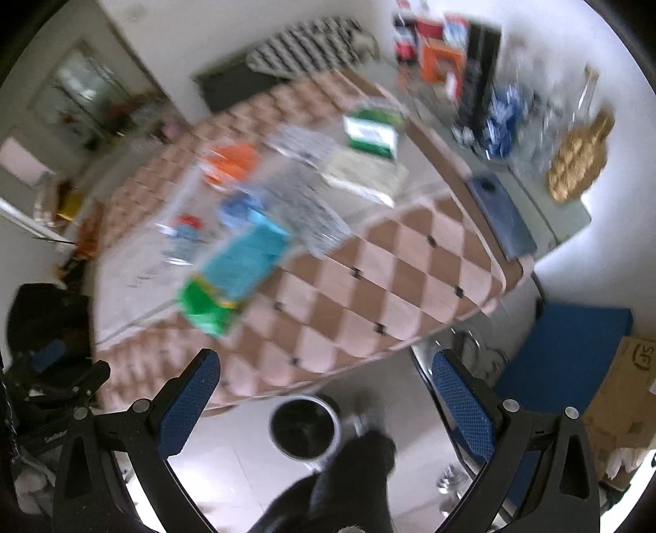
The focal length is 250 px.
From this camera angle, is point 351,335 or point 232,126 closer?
point 351,335

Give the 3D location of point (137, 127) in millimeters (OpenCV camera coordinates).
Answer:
(-2623, -2066, 2259)

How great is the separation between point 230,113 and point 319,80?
254 mm

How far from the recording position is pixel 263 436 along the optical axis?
94.8 centimetres

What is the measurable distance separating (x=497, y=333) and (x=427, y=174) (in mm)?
430

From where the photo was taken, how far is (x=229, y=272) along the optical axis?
362mm

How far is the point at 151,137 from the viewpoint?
41.43 inches

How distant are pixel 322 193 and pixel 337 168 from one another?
5.6 cm

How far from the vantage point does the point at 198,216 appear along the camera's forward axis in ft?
1.44

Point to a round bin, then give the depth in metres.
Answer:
(306, 427), 0.804 metres

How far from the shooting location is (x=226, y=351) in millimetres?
341

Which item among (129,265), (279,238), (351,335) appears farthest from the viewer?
(129,265)

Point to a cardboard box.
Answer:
(627, 410)

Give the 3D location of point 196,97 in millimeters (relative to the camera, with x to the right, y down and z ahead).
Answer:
(-713, -978, 974)

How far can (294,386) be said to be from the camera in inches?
12.22

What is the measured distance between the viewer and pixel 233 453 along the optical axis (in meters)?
0.94

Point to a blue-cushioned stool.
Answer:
(566, 357)

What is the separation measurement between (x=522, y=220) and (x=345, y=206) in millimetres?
287

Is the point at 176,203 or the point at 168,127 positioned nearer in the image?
the point at 176,203

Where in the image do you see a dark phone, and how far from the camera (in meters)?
[500, 217], 0.311 meters

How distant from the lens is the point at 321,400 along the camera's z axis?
716 mm
